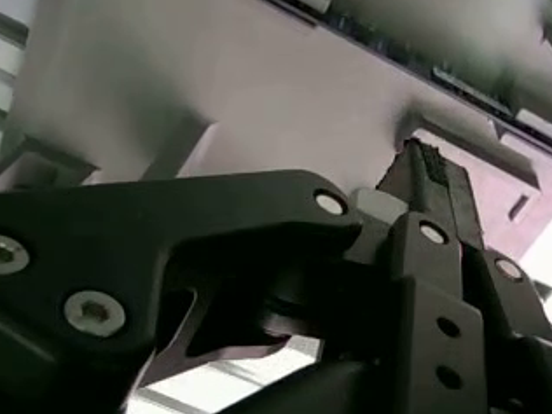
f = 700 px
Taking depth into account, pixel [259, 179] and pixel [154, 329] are 0.042 m apart.
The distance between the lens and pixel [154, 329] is 0.080 m.
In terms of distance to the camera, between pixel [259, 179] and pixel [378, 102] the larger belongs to pixel [378, 102].
